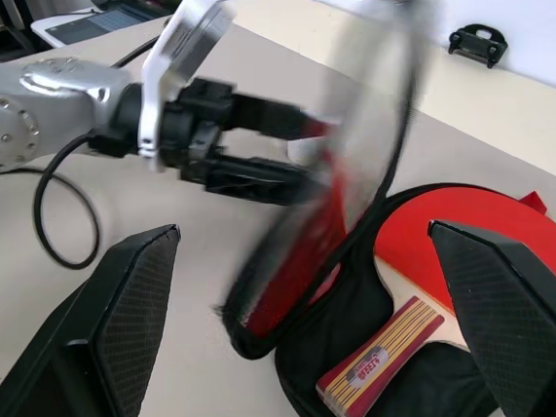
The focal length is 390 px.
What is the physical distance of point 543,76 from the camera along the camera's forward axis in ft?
1.833

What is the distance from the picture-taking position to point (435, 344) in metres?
0.269

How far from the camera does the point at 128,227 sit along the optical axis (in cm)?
32.6

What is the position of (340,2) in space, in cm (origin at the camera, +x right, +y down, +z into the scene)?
(12.0, -39.8, 73.4)

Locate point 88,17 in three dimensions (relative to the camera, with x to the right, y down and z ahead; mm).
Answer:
(-514, -518, 1002)

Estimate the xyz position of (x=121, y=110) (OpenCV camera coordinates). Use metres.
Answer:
(-0.102, -0.064, 0.245)

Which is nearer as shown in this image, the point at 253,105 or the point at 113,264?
the point at 113,264

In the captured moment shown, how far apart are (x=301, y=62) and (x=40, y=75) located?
405mm

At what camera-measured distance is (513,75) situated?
0.574 metres

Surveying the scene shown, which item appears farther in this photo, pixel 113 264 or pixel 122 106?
pixel 122 106

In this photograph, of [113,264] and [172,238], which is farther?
[172,238]

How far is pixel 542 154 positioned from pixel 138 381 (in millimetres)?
499

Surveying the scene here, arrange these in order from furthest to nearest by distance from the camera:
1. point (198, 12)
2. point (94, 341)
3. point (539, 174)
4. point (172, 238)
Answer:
point (539, 174), point (198, 12), point (172, 238), point (94, 341)

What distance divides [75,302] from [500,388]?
0.082m

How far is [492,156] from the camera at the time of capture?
1.413ft

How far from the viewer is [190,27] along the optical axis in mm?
211

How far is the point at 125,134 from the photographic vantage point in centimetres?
24.8

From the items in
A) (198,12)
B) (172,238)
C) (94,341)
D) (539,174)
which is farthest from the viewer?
(539,174)

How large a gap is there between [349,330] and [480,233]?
0.675ft

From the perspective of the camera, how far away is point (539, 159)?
0.433 meters

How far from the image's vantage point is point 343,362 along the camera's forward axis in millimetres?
258

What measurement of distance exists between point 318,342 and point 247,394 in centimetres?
5.9

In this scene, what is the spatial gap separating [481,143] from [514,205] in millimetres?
110
